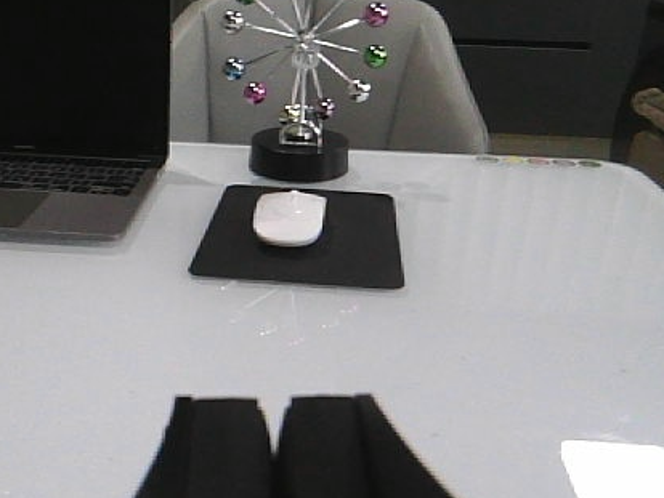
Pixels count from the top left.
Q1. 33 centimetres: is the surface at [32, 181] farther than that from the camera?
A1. Yes

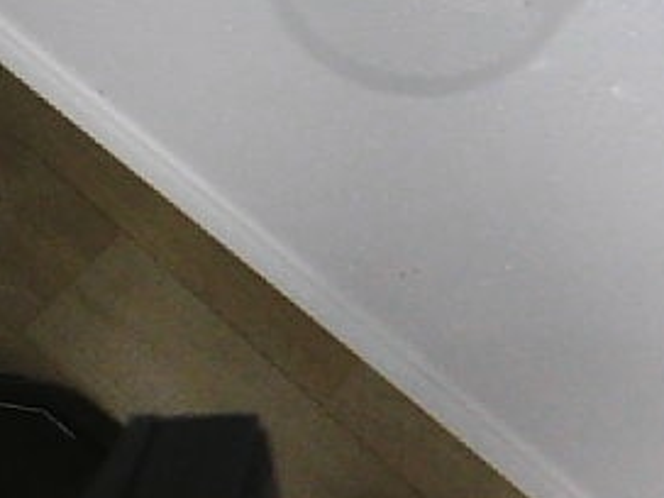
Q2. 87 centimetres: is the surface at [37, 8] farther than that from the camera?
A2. No

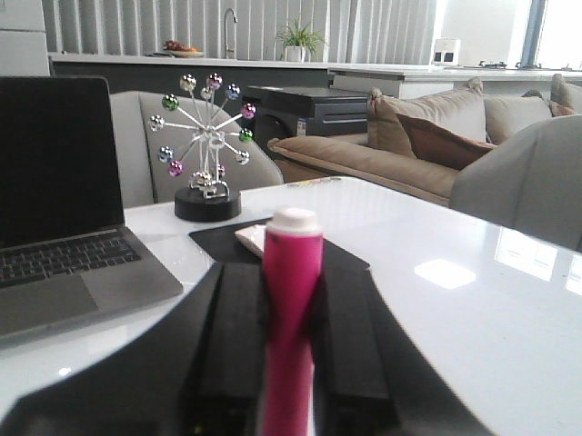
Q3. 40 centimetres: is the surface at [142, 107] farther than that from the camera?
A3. Yes

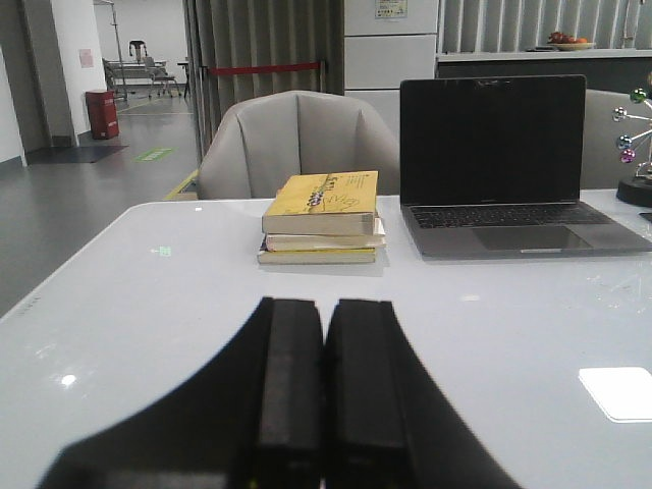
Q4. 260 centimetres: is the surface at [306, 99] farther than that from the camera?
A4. No

